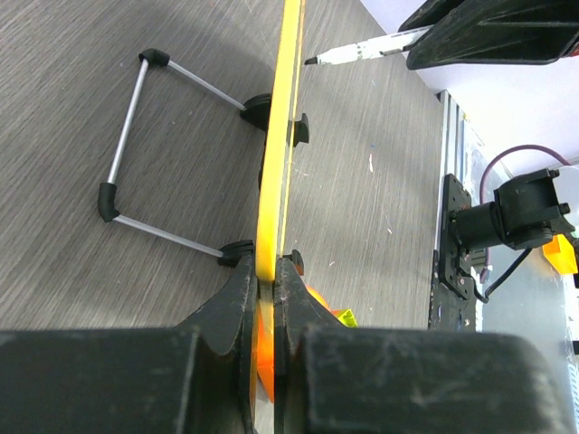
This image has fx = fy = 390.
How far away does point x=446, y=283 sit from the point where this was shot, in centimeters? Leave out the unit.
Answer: 53.4
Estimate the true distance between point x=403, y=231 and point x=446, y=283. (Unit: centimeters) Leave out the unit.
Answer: 9.8
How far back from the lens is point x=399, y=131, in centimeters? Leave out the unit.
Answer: 58.3
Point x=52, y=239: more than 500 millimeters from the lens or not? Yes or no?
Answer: no
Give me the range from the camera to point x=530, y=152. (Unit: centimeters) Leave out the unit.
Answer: 83.6
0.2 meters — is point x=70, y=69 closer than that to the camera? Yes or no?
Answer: no
